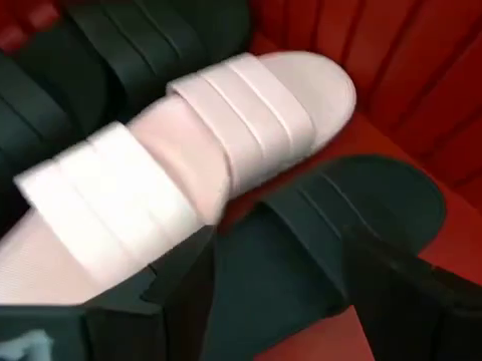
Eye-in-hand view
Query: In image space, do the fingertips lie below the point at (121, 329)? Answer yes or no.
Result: No
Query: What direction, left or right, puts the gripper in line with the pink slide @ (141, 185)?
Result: Left
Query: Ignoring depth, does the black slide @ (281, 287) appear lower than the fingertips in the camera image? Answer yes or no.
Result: Yes
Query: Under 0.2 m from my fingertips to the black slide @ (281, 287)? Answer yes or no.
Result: Yes
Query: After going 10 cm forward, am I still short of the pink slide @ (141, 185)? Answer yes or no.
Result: No
